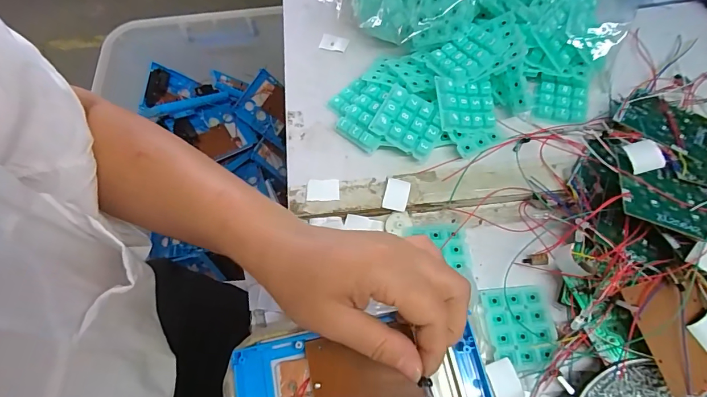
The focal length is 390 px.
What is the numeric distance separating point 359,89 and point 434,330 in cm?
25.0

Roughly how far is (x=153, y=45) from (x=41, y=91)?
0.80m

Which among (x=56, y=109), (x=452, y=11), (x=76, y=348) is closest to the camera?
(x=76, y=348)

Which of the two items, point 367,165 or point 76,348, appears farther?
point 367,165

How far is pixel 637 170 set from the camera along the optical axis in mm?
301

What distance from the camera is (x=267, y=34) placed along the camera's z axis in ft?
3.00

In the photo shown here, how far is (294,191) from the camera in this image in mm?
347

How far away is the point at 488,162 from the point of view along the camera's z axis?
351mm

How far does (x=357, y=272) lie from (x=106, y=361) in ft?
0.53

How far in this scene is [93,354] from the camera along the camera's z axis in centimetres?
22.5

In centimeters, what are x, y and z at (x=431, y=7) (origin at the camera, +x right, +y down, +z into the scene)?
(7.1, -17.5, 35.5)

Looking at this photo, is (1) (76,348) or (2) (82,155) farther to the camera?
(2) (82,155)

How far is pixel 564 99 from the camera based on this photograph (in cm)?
37.0

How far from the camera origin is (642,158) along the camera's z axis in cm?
30.0

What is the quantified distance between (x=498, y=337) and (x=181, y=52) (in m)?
0.95

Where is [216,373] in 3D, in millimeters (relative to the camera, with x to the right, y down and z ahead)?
(-136, 173, 384)

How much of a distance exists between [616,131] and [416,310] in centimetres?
26.1

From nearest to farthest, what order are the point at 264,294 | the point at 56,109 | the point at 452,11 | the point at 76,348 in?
the point at 76,348
the point at 56,109
the point at 264,294
the point at 452,11

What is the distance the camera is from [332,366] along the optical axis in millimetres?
263

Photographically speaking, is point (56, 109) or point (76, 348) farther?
point (56, 109)

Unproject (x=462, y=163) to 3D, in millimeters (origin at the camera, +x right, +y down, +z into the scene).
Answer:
(98, -32, 351)

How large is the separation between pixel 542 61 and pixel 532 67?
0.01 m

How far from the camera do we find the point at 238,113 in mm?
916
